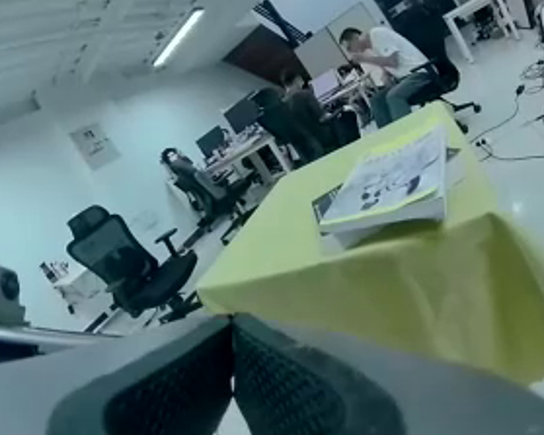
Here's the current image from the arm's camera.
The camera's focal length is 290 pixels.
From the camera's viewpoint, the closer of the light book seen at column 388, row 182 and the surface at column 43, row 190 is the light book seen at column 388, row 182.
From the camera's viewpoint, the closer of the surface at column 435, row 143 and the surface at column 295, row 61 is the surface at column 435, row 143.
From the camera's viewpoint, the closer of the surface at column 158, row 166 and the surface at column 199, row 100 is the surface at column 158, row 166.
In this image, the depth of the surface at column 468, row 26 is roughly 3.95 m.
From the light book seen at column 388, row 182 to the surface at column 199, row 100 it is 4.85 m.
The estimated depth of the surface at column 217, row 59 from the camera is 4.93 m.
